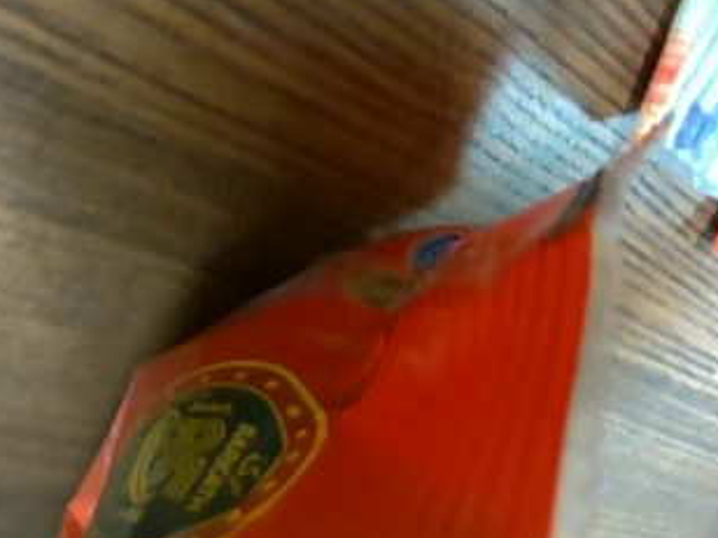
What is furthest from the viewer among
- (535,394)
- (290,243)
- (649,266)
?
(649,266)

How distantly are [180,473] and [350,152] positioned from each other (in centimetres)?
5.3

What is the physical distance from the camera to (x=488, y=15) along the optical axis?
0.109m

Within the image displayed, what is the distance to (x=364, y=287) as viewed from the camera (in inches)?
4.12

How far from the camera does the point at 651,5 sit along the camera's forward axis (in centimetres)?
12.3

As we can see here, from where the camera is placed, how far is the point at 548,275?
0.259 ft

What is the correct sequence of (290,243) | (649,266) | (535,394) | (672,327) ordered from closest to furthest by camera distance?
1. (535,394)
2. (290,243)
3. (649,266)
4. (672,327)

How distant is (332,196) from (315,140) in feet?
0.034

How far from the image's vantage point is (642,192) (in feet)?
0.492

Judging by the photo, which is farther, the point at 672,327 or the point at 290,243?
the point at 672,327

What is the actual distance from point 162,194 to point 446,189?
0.048 m

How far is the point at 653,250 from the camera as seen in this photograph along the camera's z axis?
164 mm

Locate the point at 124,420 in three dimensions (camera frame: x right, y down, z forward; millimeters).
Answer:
(-33, 22, 104)

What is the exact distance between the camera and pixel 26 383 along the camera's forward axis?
0.357 ft

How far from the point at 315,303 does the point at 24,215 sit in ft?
0.133

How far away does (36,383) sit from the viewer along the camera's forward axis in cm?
11.0

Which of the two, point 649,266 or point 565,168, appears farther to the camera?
point 649,266

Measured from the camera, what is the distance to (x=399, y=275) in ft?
0.340

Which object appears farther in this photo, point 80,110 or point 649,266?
point 649,266

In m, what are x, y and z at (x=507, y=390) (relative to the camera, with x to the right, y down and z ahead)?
(0.013, 0.011, 0.072)

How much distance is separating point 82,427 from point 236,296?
3.4 cm

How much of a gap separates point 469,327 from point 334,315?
0.97 inches

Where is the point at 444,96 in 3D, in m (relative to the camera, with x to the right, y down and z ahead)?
(0.012, -0.025, 0.114)
